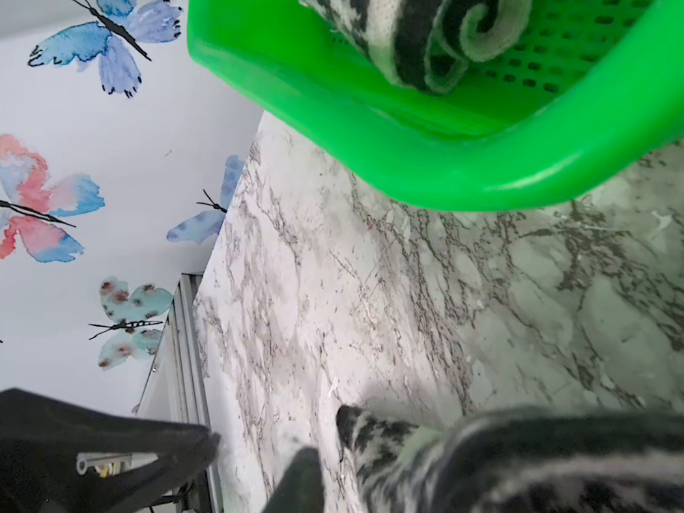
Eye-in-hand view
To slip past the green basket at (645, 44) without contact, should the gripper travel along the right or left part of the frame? Left
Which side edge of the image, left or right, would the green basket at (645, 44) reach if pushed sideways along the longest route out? Left
